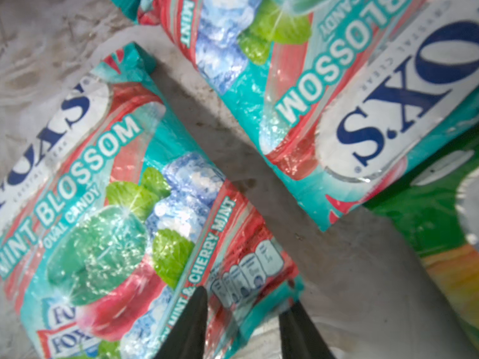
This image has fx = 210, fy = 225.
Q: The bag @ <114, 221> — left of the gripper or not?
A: Yes
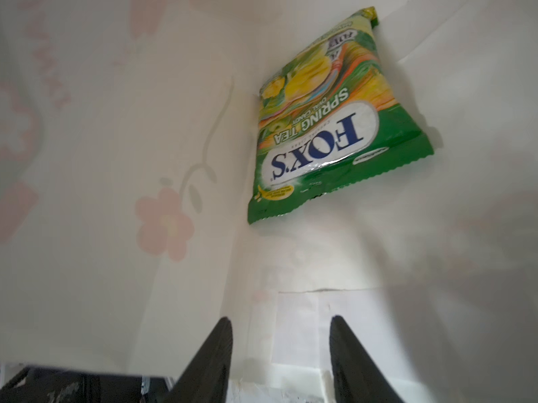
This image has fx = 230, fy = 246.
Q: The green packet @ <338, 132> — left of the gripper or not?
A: No
